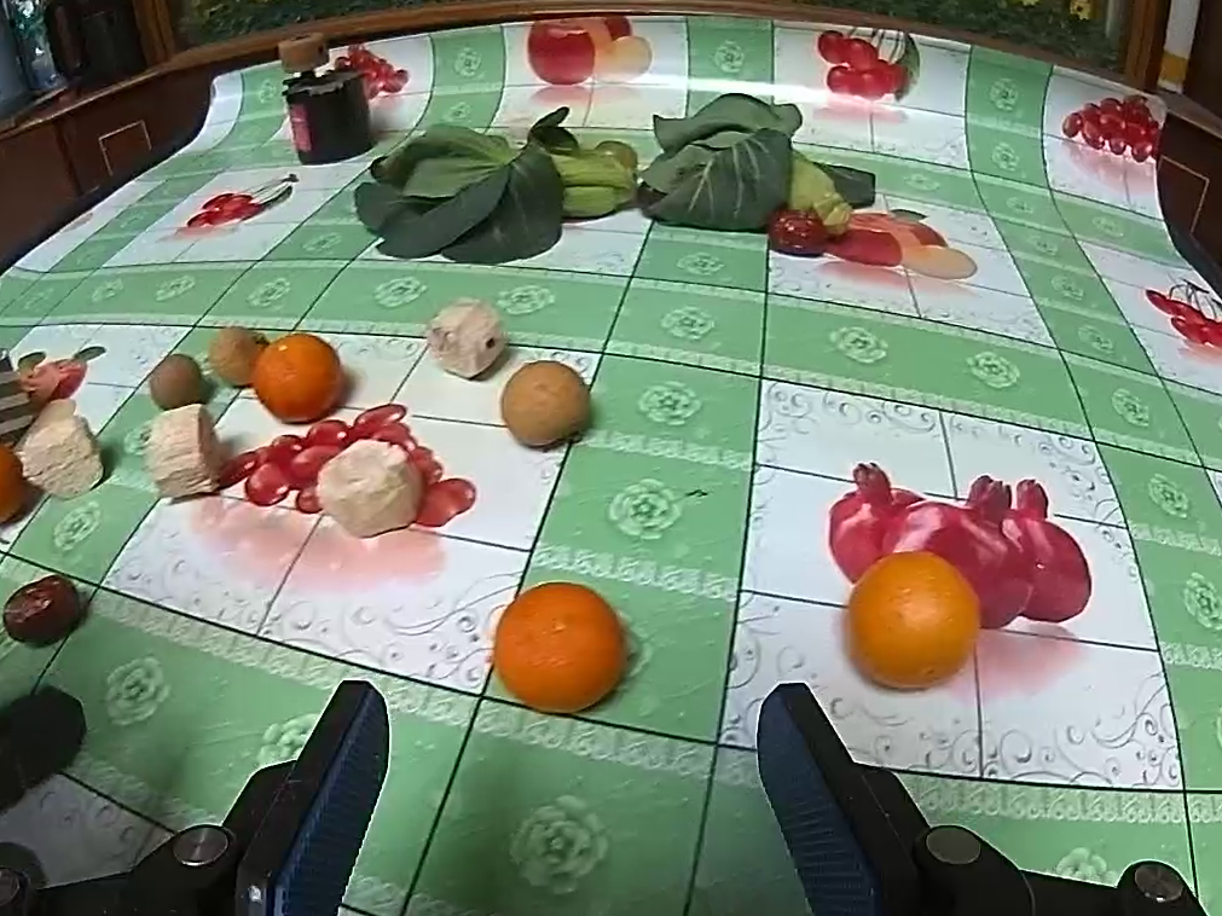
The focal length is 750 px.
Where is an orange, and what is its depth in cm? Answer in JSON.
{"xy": [559, 644], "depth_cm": 16.3}
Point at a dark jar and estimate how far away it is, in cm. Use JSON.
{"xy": [325, 116], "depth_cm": 43.1}
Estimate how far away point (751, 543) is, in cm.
20.8
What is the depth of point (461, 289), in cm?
31.1
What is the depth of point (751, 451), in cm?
23.3
